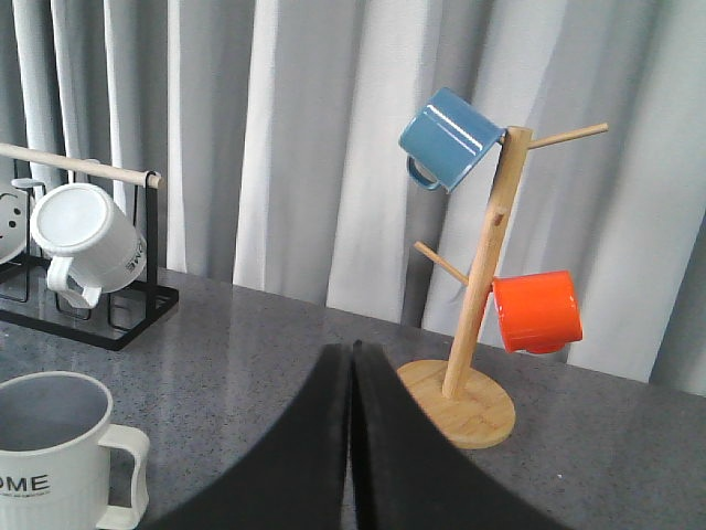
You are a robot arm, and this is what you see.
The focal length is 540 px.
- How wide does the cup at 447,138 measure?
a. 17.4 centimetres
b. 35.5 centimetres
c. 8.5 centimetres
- c
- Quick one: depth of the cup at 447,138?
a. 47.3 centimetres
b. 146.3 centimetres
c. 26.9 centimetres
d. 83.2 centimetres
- a
